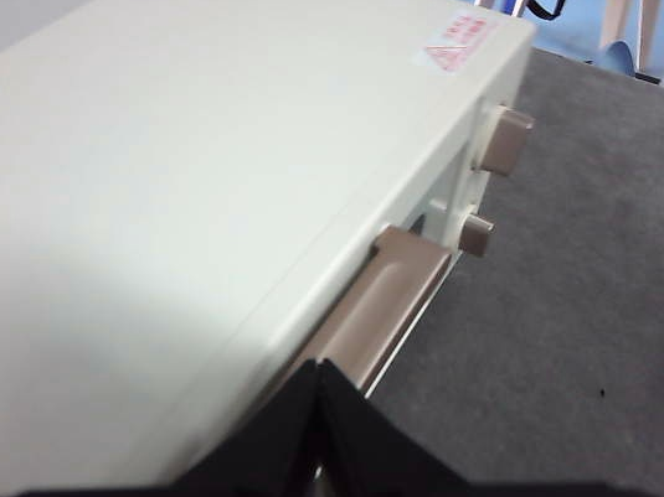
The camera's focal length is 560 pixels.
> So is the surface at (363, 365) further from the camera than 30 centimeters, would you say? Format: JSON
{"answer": false}
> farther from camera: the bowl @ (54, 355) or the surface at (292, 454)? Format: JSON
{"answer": null}
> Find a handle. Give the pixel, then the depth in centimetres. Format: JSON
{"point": [389, 303], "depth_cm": 18.2}
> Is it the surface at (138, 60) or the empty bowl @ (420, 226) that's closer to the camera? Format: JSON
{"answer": null}
